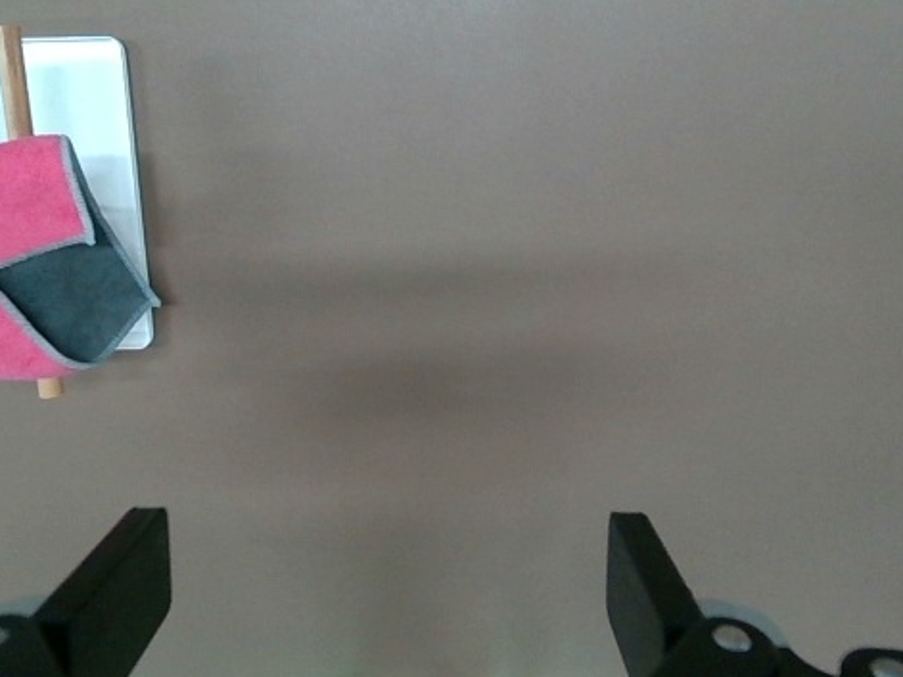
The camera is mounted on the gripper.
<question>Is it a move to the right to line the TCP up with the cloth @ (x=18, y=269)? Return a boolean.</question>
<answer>false</answer>
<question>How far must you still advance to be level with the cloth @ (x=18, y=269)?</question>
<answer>Moving straight along its axis, the tool tip reaches the level of the cloth @ (x=18, y=269) after 300 millimetres.</answer>
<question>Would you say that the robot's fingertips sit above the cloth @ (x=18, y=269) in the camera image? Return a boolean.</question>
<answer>False.</answer>
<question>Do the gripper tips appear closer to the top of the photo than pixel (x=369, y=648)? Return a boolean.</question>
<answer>True.</answer>
